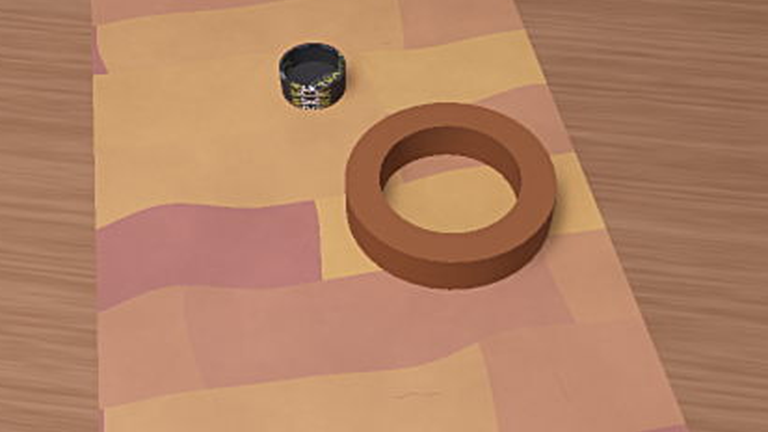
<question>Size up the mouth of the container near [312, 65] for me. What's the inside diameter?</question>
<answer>37 millimetres</answer>
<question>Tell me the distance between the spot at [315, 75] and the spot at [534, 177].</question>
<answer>159 millimetres</answer>
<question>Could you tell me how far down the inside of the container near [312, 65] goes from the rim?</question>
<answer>14 millimetres</answer>
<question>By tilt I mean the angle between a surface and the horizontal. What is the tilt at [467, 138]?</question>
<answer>89 degrees</answer>
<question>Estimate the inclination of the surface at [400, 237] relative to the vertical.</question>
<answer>89 degrees</answer>
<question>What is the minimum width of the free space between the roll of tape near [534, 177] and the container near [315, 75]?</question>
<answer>46 millimetres</answer>
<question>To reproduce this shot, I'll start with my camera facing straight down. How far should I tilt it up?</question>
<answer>39 degrees</answer>
